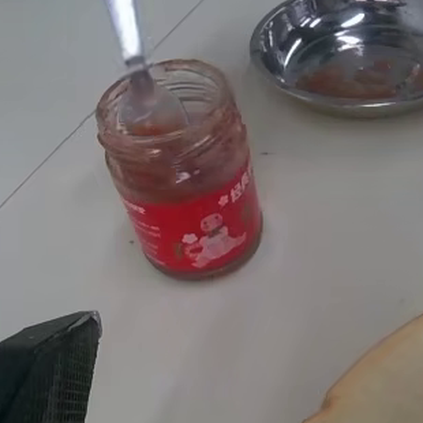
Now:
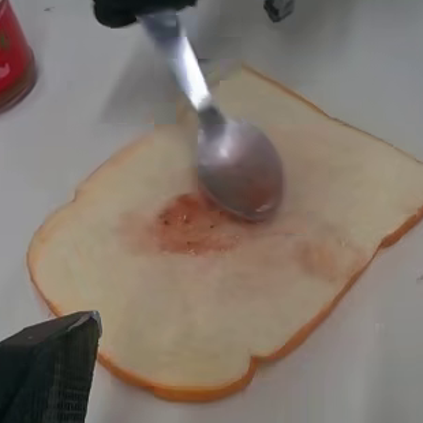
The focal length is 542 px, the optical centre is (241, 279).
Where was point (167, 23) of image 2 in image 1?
moved
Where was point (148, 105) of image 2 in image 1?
[385, 279]
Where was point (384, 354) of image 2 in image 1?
out of view
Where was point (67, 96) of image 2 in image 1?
[296, 260]
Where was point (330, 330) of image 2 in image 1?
out of view
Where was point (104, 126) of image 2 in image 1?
[340, 301]
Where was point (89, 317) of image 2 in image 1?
on the gripper
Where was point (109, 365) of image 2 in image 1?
out of view
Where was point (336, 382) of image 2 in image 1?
out of view
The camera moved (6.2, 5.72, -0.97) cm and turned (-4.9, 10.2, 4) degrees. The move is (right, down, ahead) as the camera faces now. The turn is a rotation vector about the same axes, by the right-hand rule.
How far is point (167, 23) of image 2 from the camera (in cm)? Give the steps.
Match in image 1: it moved, so can't triangulate
Depth ≈ 19.8 cm
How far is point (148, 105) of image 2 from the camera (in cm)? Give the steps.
Match in image 1: (385, 279)
Lens distortion: small
With the camera's turn undone = (385, 279) rotated by (4.9, -10.2, -4) degrees = (284, 227)
Shift in x = 284 - 148 = 136 px
Pixels from centre = 284 - 241 = 43 px
Depth = (focal length × move right - pixels from centre × move ahead) / shift = (542 × 6.2 - 43 × (-0.97)) / 136 = (3360.4 - (-41.71)) / 136 = 3402.11 / 136 = 25.0 cm
